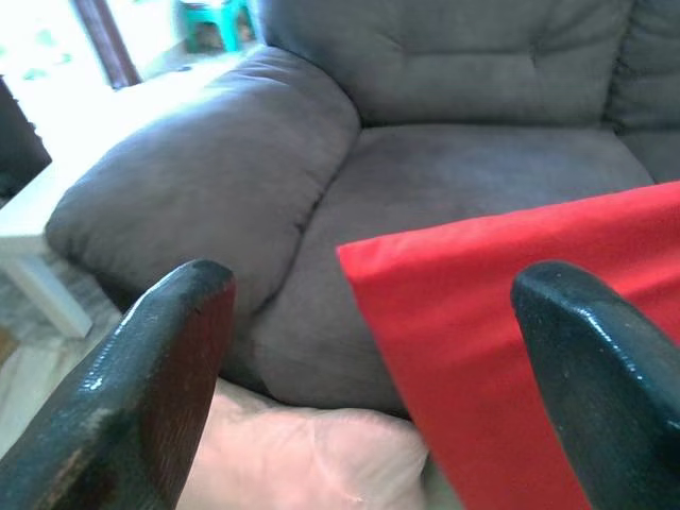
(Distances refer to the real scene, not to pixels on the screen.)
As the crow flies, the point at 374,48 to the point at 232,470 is 72.8 centimetres.
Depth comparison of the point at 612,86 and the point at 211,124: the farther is the point at 612,86.
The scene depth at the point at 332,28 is 79.7 centimetres.
